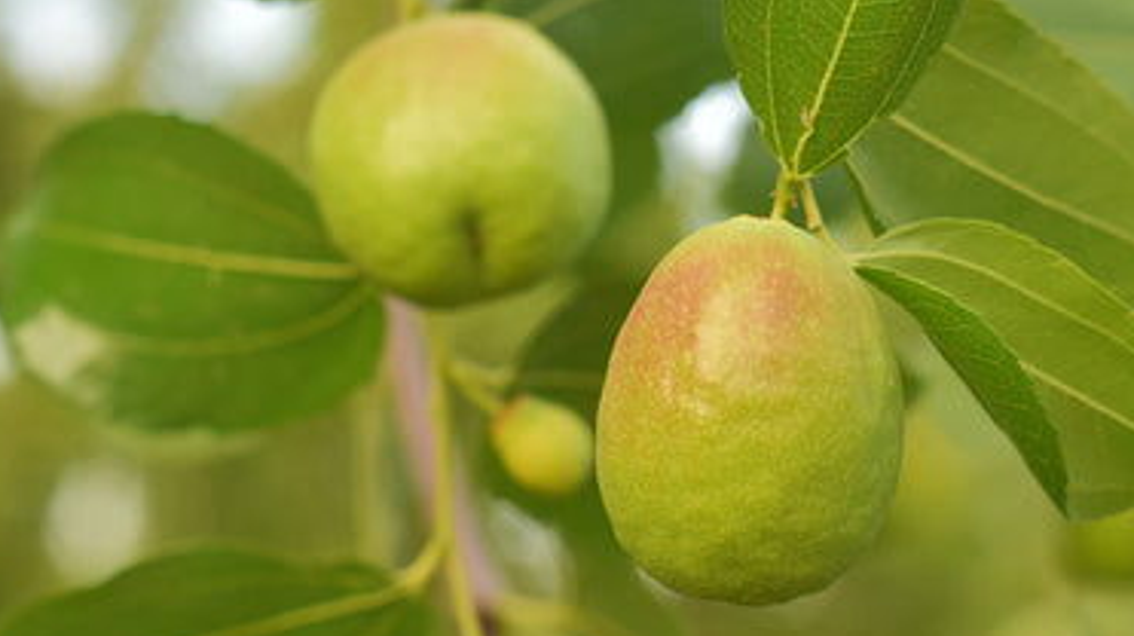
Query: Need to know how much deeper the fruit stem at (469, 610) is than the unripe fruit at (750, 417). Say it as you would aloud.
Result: seventy-eight millimetres
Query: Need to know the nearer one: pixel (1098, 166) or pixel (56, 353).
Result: pixel (1098, 166)
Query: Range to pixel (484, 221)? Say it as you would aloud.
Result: two hundred forty-six millimetres
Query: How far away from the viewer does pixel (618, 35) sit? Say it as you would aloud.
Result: two hundred eighty-one millimetres
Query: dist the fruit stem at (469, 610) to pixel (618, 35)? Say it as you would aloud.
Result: sixty-three millimetres
